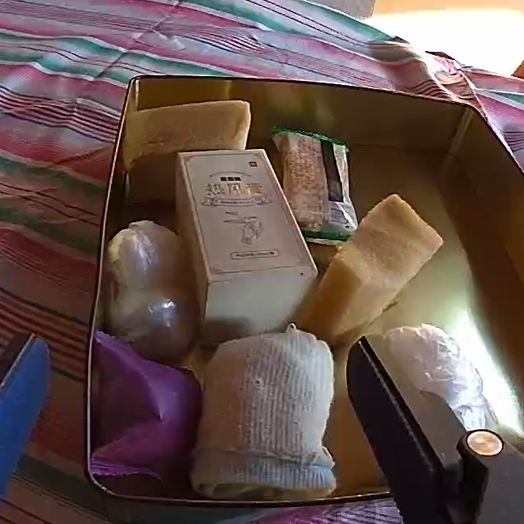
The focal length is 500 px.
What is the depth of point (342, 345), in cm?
25.1
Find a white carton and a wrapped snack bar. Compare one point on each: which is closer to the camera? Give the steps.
White carton: pixel (240, 240), depth ≈ 23.1 cm
Wrapped snack bar: pixel (313, 183), depth ≈ 30.7 cm
Compare the depths: 23.1 < 30.7
Answer: white carton
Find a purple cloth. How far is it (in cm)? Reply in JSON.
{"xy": [142, 410], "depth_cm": 17.9}
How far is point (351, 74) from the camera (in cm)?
47.2
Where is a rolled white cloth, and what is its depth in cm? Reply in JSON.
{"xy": [269, 418], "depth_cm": 17.4}
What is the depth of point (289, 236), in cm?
23.4
